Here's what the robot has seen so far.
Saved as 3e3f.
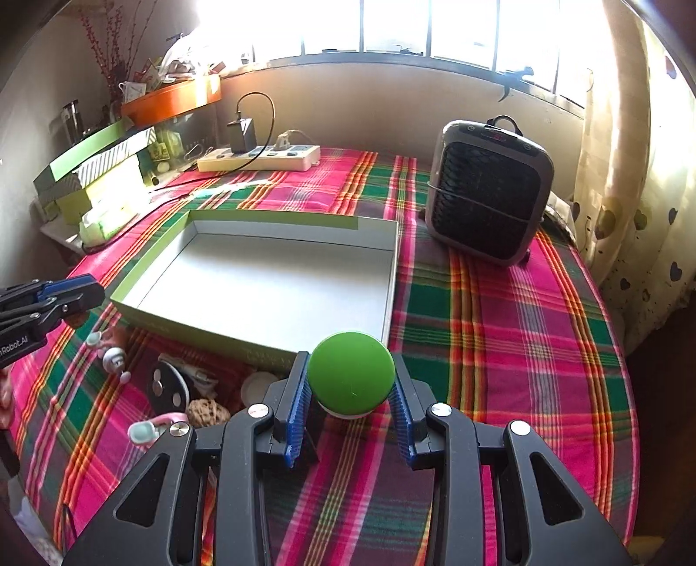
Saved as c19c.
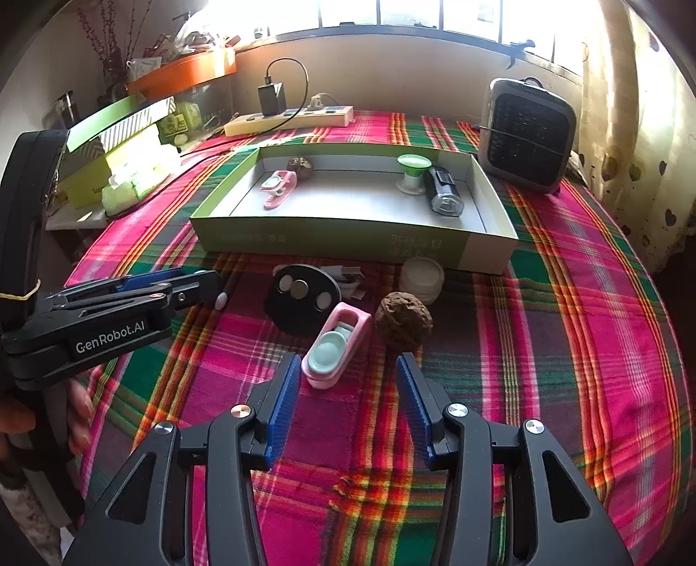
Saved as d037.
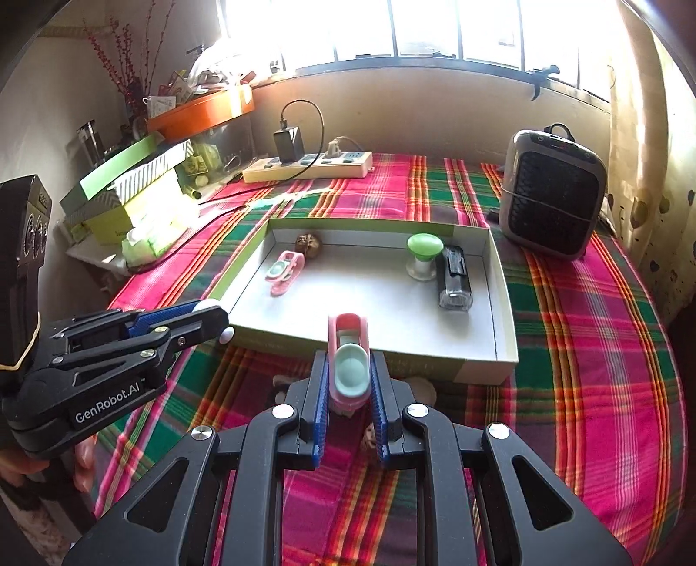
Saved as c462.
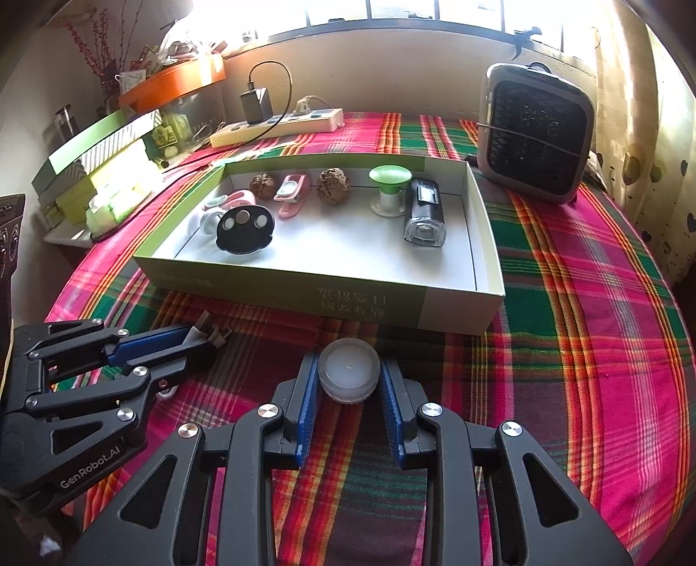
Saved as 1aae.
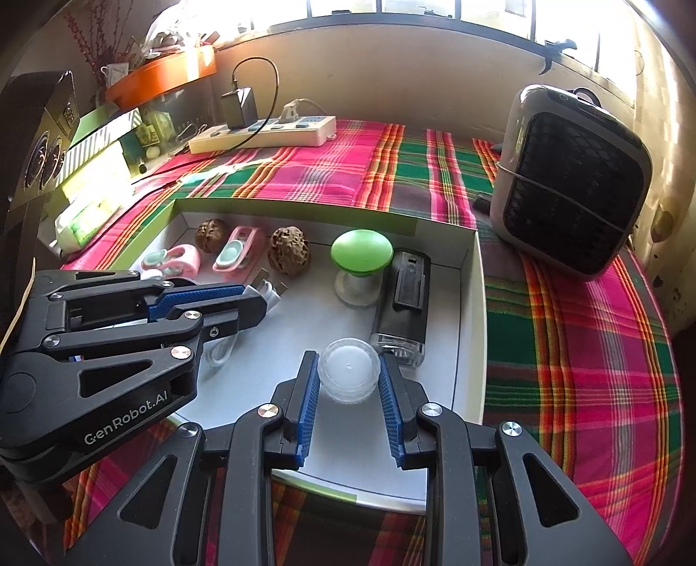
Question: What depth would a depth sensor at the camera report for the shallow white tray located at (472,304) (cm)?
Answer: Approximately 12.8 cm.

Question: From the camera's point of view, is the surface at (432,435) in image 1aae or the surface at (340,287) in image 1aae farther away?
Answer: The surface at (340,287) in image 1aae.

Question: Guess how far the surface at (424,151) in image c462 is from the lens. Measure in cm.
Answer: Approximately 29.0 cm.

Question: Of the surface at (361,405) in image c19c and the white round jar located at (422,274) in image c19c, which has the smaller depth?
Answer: The surface at (361,405) in image c19c.

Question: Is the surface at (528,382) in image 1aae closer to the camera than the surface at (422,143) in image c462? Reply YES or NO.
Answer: YES.

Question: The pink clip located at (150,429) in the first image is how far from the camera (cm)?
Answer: Approximately 10.9 cm.

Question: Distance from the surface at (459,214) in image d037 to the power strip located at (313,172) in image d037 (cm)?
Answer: Approximately 26.6 cm.

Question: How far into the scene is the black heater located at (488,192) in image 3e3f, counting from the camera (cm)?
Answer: Approximately 20.3 cm.

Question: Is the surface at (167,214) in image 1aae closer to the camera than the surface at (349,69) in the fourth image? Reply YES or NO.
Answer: YES.

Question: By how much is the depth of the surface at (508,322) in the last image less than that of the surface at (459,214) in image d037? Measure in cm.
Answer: 16.4 cm.

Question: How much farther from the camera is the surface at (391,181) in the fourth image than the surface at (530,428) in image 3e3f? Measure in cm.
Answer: 12.1 cm.

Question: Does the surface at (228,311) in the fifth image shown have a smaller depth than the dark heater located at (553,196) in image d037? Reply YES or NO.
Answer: YES.

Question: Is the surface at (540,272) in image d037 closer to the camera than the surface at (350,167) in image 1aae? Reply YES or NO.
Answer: YES.

